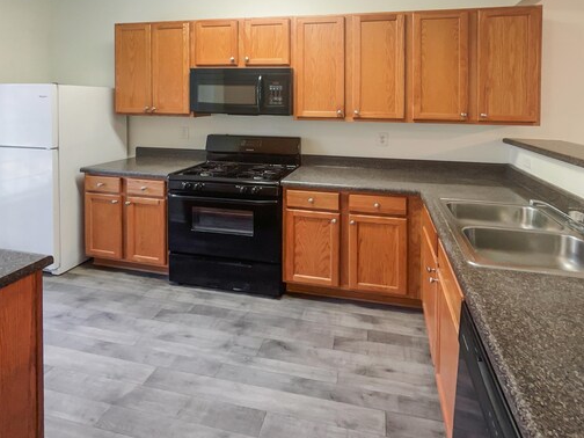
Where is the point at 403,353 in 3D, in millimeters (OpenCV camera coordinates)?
(641, 773, 2549)

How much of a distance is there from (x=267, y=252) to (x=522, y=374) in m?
2.47

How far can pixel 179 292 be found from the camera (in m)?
3.37

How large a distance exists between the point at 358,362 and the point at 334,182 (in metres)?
1.20

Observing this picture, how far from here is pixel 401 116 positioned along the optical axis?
316 cm

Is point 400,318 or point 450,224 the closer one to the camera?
point 450,224

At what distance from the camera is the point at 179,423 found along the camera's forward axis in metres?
1.96

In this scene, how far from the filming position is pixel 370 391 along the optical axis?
2204mm

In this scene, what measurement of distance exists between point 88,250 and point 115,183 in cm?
64

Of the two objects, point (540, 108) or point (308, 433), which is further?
point (540, 108)

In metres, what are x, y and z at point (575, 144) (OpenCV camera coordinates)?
(1.84, -0.49, 2.85)

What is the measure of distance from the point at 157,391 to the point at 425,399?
131 cm

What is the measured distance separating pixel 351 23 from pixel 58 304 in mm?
2898

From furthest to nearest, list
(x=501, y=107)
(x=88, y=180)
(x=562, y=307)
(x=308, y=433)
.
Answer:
(x=88, y=180)
(x=501, y=107)
(x=308, y=433)
(x=562, y=307)

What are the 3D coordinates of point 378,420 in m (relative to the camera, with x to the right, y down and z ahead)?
(0.39, 0.90, 2.00)

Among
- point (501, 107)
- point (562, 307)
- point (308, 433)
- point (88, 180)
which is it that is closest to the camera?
point (562, 307)

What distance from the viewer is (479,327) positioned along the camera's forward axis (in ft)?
3.51

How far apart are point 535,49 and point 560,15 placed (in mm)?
427

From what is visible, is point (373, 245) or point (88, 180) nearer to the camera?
point (373, 245)

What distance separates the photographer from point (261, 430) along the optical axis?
1926 mm

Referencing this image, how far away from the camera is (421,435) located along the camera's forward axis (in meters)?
1.90

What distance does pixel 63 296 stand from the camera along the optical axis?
3.24 metres

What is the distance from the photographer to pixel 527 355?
0.89 metres
